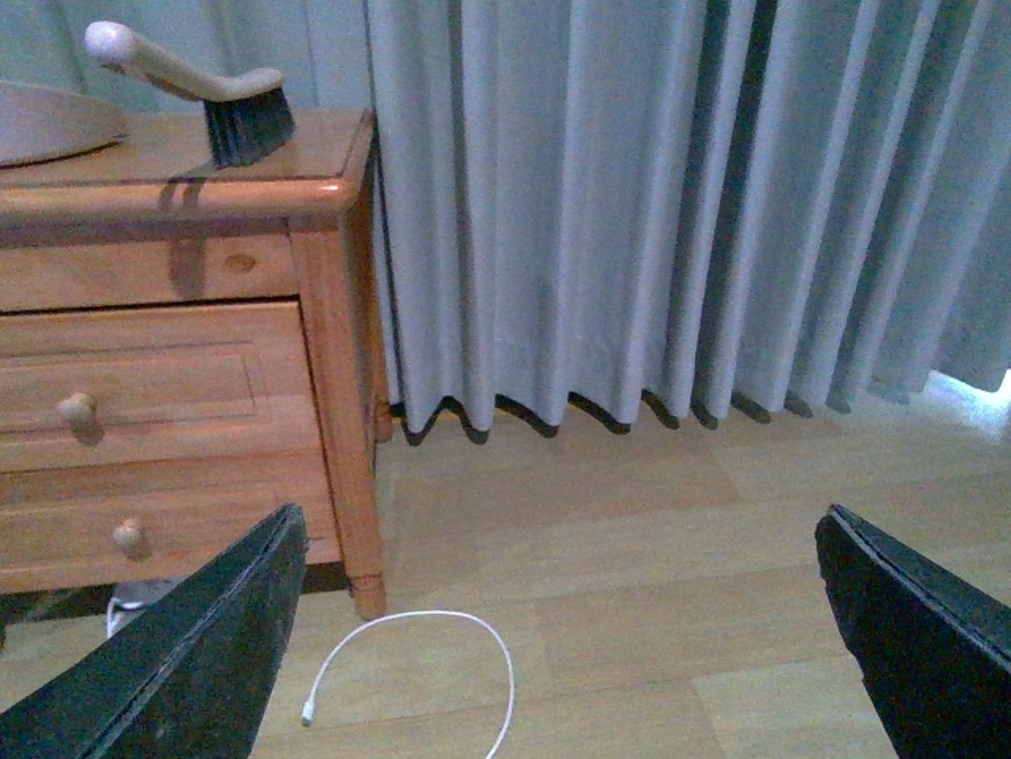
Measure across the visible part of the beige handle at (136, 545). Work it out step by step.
Real size ≈ 3.7 cm
Edges: (121, 525), (145, 557)
Size in pixels = sqrt((145 - 121)^2 + (557 - 525)^2) = 40 px
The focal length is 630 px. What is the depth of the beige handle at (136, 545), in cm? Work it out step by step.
Distance = focal length * real size / size in pixels = 630 * 3.7 / 40 = 58.3 cm
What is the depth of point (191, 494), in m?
0.568
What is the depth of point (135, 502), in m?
0.565
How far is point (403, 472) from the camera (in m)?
1.024
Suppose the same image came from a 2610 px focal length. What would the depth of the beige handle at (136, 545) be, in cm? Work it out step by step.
Distance = focal length * real size / size in pixels = 2610 * 3.7 / 40 = 241.4 cm
